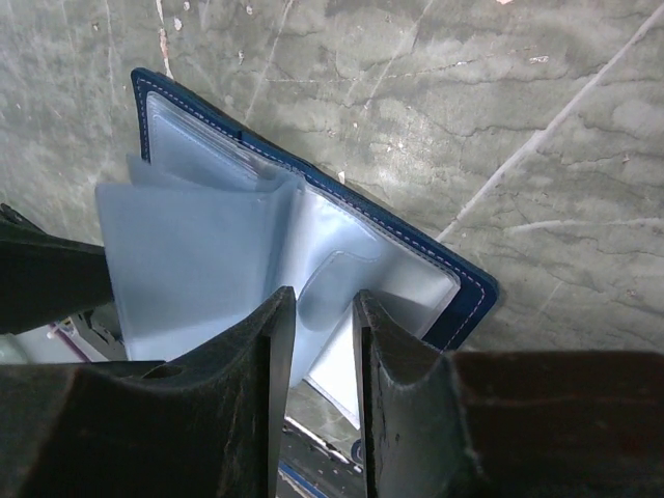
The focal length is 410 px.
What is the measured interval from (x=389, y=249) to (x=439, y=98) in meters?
0.049

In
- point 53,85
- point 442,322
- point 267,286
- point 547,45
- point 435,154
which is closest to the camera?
point 547,45

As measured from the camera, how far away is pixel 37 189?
0.981 ft

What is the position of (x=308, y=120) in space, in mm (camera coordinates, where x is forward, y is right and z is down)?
(132, -10, -40)

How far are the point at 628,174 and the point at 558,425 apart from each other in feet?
0.270

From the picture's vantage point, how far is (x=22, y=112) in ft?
0.819

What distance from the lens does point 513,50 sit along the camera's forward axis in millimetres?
91

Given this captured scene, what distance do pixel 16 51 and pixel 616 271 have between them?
29.2 centimetres

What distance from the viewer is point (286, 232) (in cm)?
15.1

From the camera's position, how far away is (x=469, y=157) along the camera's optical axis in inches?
4.26

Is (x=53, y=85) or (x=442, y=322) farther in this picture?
(x=53, y=85)

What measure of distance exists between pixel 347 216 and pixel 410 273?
0.028m

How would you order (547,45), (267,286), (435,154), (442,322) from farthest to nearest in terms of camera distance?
(267,286), (442,322), (435,154), (547,45)

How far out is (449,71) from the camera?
10.1cm

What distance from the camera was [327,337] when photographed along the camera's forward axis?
0.165 metres

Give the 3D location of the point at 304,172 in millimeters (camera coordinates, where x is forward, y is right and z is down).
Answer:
(141, -12, -25)

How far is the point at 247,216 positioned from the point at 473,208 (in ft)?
0.249

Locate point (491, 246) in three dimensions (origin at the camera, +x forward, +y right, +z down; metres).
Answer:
(0.117, 0.043, 0.000)

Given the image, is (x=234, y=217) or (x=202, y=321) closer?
(x=234, y=217)

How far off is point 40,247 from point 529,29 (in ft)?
0.573

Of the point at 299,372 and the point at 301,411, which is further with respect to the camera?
the point at 301,411

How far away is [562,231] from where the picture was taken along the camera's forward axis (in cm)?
10.4

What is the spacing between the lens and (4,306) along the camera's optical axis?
0.164 meters
